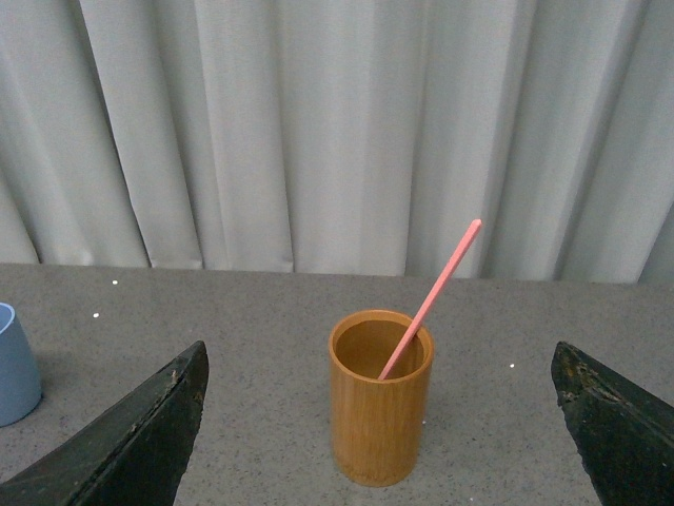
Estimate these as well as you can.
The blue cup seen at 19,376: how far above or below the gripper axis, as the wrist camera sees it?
down: 0.230 metres

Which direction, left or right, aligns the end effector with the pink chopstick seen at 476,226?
right

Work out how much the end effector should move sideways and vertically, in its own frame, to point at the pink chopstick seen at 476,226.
right: 0.095 metres, down: 0.066 metres

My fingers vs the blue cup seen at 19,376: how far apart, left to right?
left: 0.315 metres

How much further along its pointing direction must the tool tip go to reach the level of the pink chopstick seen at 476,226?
0.208 metres

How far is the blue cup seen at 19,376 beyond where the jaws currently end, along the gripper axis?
0.212 metres

